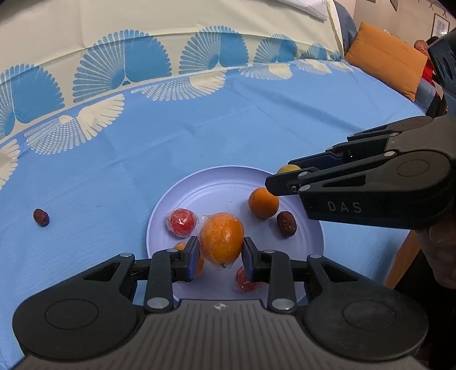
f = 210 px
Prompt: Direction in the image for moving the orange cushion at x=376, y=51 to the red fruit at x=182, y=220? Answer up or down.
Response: down

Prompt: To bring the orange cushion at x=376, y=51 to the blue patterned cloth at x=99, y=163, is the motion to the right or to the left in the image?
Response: left

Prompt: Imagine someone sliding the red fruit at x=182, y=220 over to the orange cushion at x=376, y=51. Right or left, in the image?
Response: right

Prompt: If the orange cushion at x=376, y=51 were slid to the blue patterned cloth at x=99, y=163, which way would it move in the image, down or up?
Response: down

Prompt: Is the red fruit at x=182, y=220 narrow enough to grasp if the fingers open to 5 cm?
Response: Yes

